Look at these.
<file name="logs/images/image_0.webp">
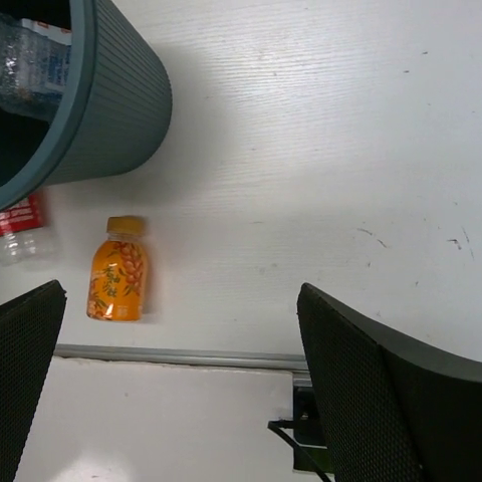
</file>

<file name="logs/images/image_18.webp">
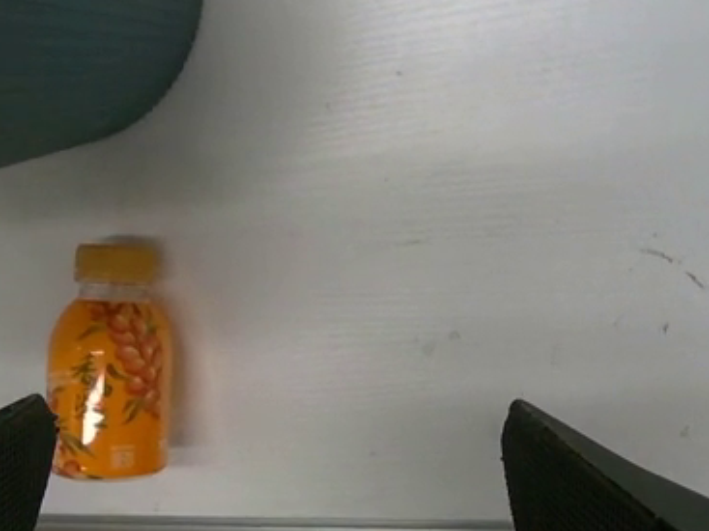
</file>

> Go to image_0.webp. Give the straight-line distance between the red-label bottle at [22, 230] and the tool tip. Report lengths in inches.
15.5
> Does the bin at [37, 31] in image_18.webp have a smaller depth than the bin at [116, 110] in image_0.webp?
yes
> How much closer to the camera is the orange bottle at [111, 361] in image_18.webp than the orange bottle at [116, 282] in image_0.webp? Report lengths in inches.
2.4
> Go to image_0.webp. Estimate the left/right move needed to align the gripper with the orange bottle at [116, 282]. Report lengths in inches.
3.2 left
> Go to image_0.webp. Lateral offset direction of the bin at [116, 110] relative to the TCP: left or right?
left
